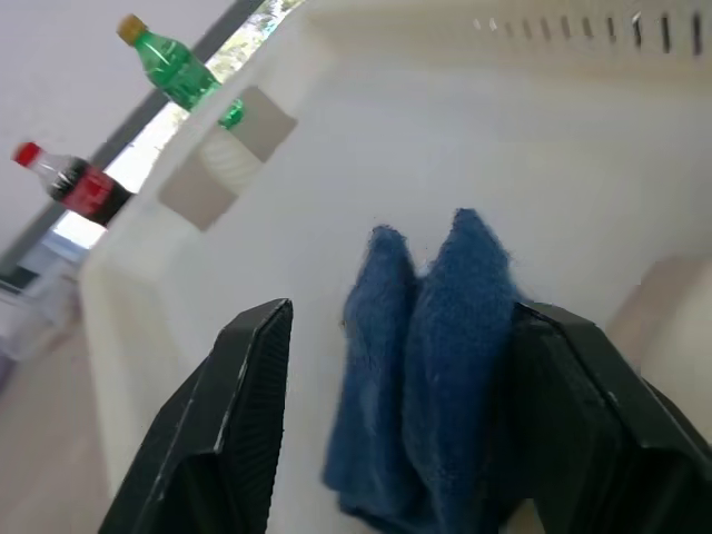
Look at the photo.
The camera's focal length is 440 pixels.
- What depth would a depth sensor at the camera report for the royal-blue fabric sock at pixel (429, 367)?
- 8.3 centimetres.
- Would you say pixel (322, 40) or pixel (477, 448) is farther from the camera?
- Pixel (322, 40).
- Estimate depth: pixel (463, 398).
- 8.1 centimetres.
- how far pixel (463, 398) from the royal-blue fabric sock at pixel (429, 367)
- 0.8 centimetres.
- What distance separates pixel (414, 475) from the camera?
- 9.4 centimetres.
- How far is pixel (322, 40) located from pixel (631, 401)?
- 30.4 centimetres.
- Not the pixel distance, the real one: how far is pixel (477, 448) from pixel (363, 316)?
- 3.6 centimetres.
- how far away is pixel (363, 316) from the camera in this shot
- 9.8 centimetres.
